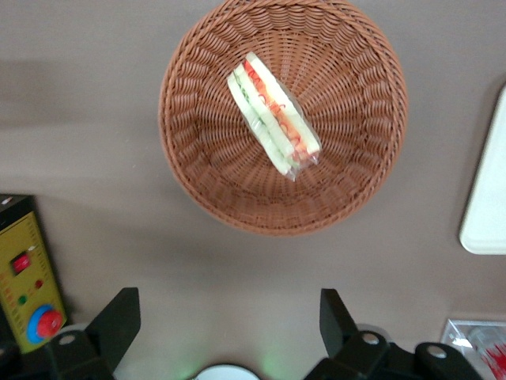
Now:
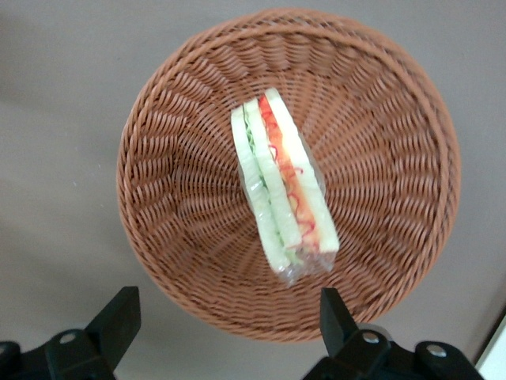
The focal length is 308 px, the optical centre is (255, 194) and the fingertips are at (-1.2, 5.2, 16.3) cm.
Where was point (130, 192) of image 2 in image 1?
[176, 158]
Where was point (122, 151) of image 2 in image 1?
[161, 131]
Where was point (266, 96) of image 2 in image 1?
[247, 59]
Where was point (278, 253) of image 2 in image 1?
[282, 162]
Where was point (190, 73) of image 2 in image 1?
[190, 61]
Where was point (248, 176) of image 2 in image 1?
[251, 120]
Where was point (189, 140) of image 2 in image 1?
[203, 109]
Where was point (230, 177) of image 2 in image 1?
[240, 127]
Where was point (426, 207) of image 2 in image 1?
[386, 106]
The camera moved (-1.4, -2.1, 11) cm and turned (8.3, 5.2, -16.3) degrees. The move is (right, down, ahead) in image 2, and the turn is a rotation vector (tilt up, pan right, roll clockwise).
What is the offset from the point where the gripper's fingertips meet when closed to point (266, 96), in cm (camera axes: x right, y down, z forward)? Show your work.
Match in image 1: (247, 59)
Lens distortion: small
Corrected for the turn = (247, 59) rotated by (-8.3, -5.2, 16.3) degrees = (251, 108)
Shift in x = 251 - 266 = -15 px
Pixels from centre = 251 - 255 = -4 px
Depth = (focal length × move right - pixels from centre × move ahead) / shift = (308 × (-1.4) - (-4) × 11) / (-15) = (-431.2 - (-44)) / (-15) = -387.2 / (-15) = 25.8 cm
Right of the camera = (x - centre x) × depth / focal length = (266 - 255) × 25.8 / 308 = 0.9 cm
Down from the camera = (y - centre y) × depth / focal length = (96 - 194) × 25.8 / 308 = -8.2 cm
From the fingertips = (right, down, depth) - fingertips = (0.9, -8.2, 25.8) - (-1.2, 5.2, 16.3) = (2.1, -13.4, 9.5) cm
Between the fingers? no
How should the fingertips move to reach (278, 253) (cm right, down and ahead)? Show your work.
Match in image 1: (282, 162)
Lens distortion: small
Corrected for the turn = (282, 162) rotated by (-8.3, -5.2, 16.3) degrees = (256, 211)
Shift in y = 211 - 253 = -42 px
Pixels from centre = 211 - 194 = 17 px
Depth = (focal length × move down - pixels from centre × move ahead) / shift = (308 × (-2.1) - 17 × 11) / (-42) = (-646.8 - 187) / (-42) = -833.8 / (-42) = 19.9 cm
Right of the camera = (x - centre x) × depth / focal length = (278 - 255) × 19.9 / 308 = 1.5 cm
Down from the camera = (y - centre y) × depth / focal length = (253 - 194) × 19.9 / 308 = 3.8 cm
From the fingertips = (right, down, depth) - fingertips = (1.5, 3.8, 19.9) - (-1.2, 5.2, 16.3) = (2.7, -1.4, 3.6) cm
Between the fingers? no
